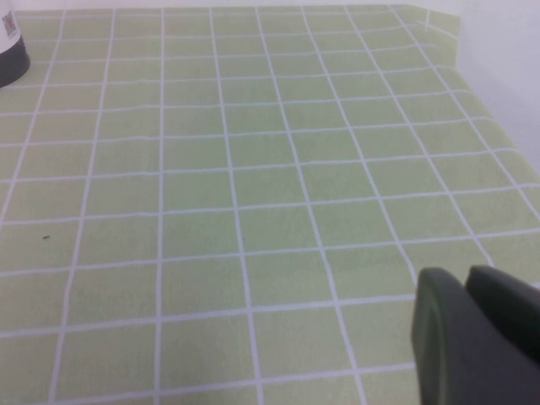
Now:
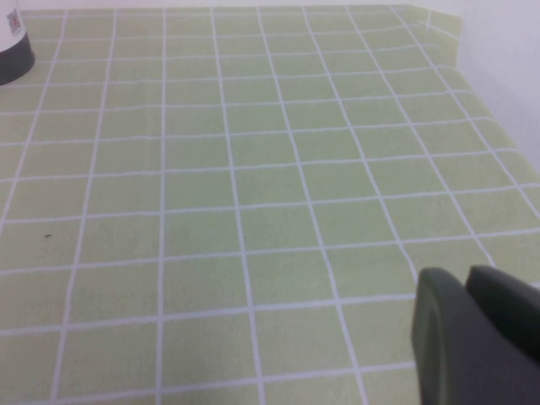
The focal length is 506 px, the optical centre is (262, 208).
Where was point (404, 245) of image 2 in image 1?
[403, 245]
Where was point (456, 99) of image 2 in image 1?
[455, 99]
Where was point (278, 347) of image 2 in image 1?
[276, 348]
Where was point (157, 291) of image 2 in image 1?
[155, 292]
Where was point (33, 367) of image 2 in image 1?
[31, 369]
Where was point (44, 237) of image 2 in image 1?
[42, 239]
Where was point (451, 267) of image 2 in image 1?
[451, 268]
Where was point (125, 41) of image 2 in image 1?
[123, 42]
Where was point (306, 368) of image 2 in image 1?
[305, 369]
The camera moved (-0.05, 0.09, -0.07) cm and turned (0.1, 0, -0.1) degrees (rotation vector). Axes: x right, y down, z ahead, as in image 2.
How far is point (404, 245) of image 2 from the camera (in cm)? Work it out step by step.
In image 1: (403, 245)
Lens distortion: small
Without the rotation = (403, 245) rotated by (-0.1, 0, 0.1) degrees = (403, 246)
Disparity in x = 403 - 404 = -1 px, too small to triangulate
Depth: about 32.6 cm
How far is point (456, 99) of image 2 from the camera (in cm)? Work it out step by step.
In image 1: (455, 99)
Lens distortion: small
Without the rotation = (455, 99) rotated by (-0.1, 0, 0.1) degrees = (455, 100)
Disparity in x = 455 - 456 = -1 px, too small to triangulate
Depth: about 44.7 cm
